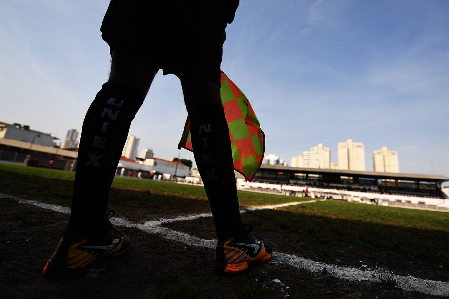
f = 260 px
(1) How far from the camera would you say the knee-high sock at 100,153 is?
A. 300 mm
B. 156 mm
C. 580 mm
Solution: C
